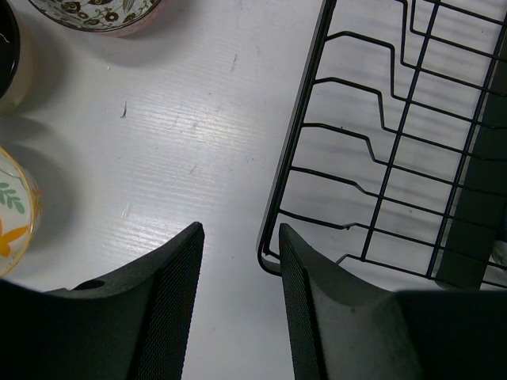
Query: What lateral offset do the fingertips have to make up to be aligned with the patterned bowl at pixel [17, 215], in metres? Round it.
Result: Close to 0.20 metres left.
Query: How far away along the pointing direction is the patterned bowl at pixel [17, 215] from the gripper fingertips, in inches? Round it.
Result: 3 inches.
